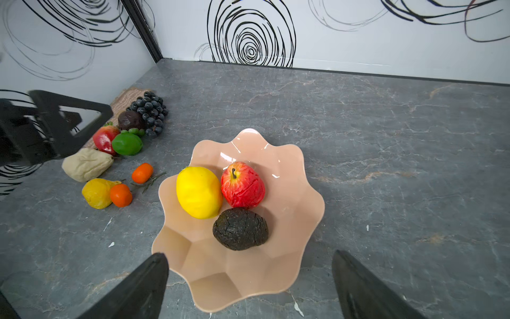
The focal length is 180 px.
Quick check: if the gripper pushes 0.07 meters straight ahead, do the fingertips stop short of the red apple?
yes
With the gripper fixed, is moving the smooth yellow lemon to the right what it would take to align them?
yes
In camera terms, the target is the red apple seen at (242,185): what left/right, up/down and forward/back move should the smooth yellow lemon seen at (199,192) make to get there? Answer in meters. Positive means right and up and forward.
[0.064, 0.009, 0.003]
